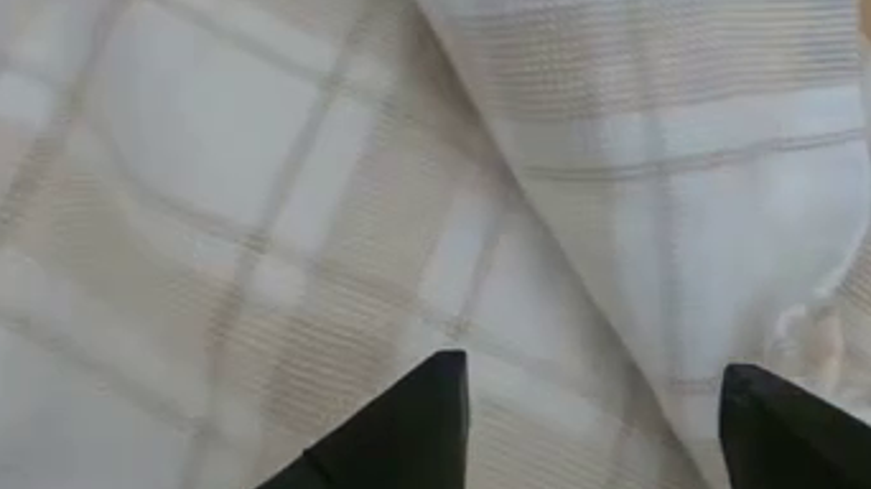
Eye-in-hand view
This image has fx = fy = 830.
Q: Which way is the cloth located at <408, 82> from the fingertips, left or right, and how far?
A: 3.5 centimetres to the left
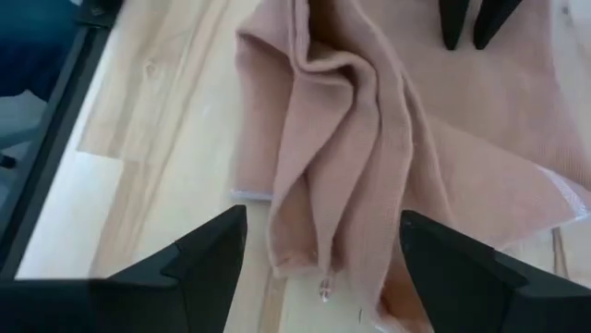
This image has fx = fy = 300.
Q: Which way is the towel located at <493, 165> from the fingertips, left or right, and how far?
A: 10.6 centimetres to the right
